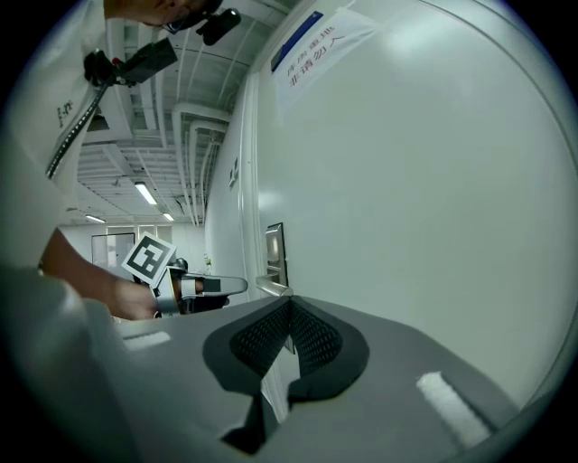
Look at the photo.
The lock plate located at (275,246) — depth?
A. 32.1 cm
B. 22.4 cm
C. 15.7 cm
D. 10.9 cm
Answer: A
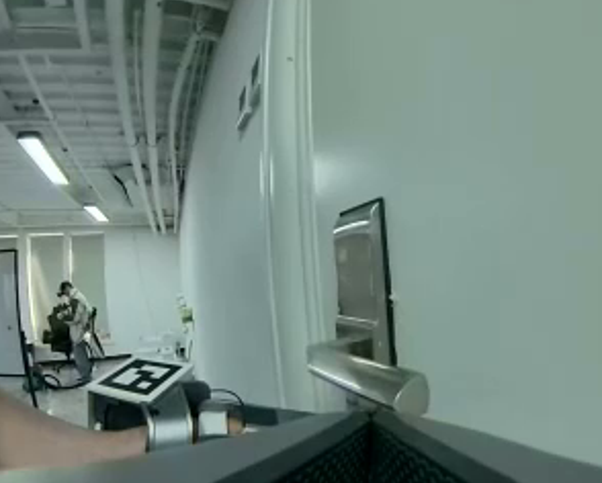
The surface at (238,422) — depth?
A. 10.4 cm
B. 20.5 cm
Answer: B
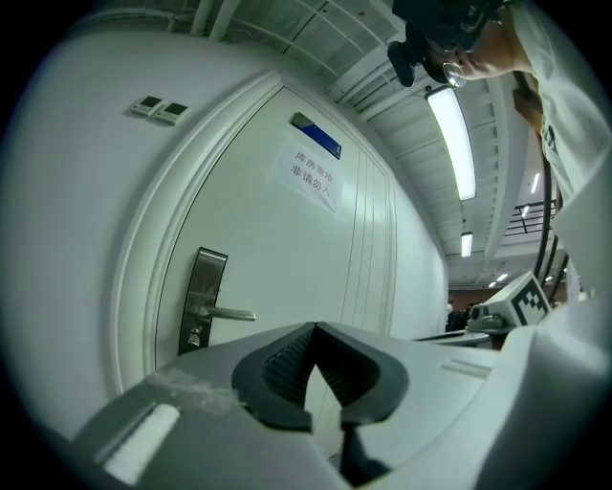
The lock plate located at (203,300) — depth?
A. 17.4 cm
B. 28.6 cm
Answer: B
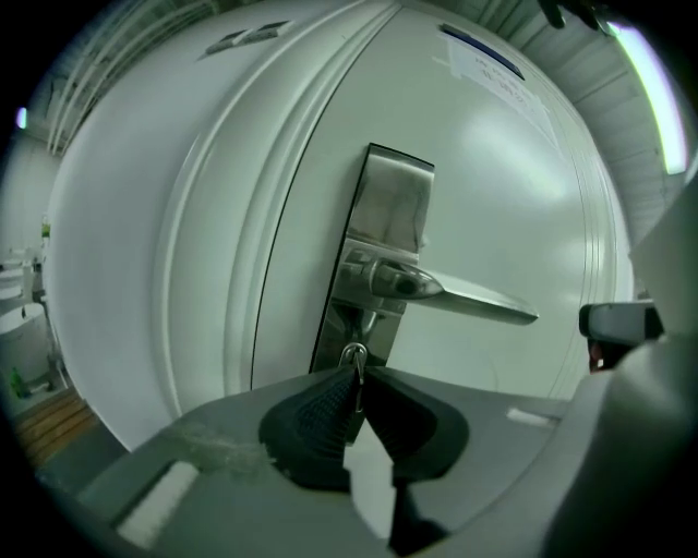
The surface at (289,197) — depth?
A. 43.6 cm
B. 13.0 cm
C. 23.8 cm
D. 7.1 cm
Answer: B
